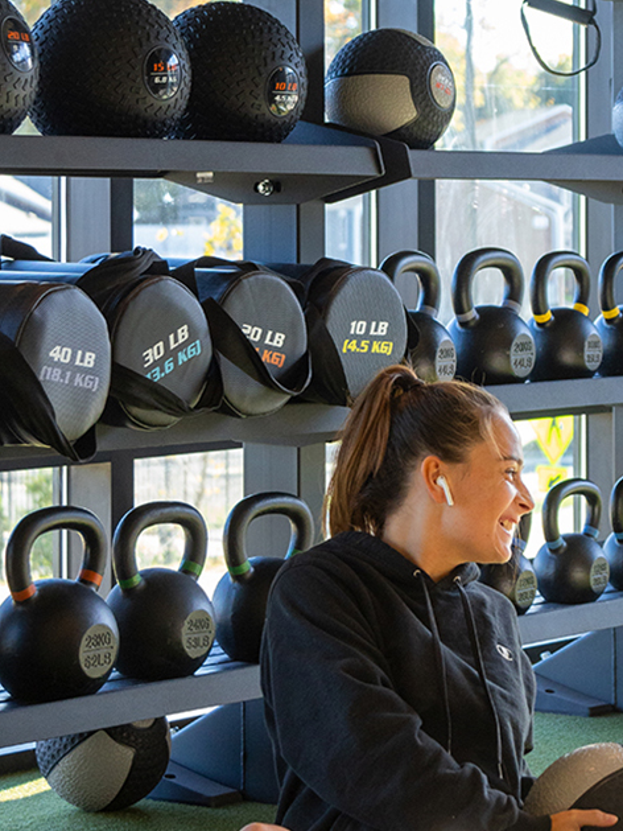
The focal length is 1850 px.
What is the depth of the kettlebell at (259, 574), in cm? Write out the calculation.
Endpoints: (293, 495), (222, 650)
Actual span ≈ 33.8 cm
Apparent span = √((293 - 222)² + (650 - 495)²) = 170 px
Distance = focal length · actual span / apparent span = 1850 · 33.8 / 170 = 367.8 cm
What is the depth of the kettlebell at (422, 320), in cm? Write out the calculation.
Endpoints: (404, 250), (440, 381)
Actual span ≈ 29.1 cm
Apparent span = √((440 - 404)² + (381 - 250)²) = 136 px
Distance = focal length · actual span / apparent span = 1850 · 29.1 / 136 = 395.8 cm
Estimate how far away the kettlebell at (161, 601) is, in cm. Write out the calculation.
Endpoints: (152, 501), (167, 679)
Actual span ≈ 33.6 cm
Apparent span = √((167 - 152)² + (679 - 501)²) = 179 px
Distance = focal length · actual span / apparent span = 1850 · 33.6 / 179 = 347.3 cm
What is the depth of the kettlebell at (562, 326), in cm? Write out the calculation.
Endpoints: (567, 250), (566, 379)
Actual span ≈ 29.3 cm
Apparent span = √((567 - 566)² + (379 - 250)²) = 129 px
Distance = focal length · actual span / apparent span = 1850 · 29.3 / 129 = 420.2 cm
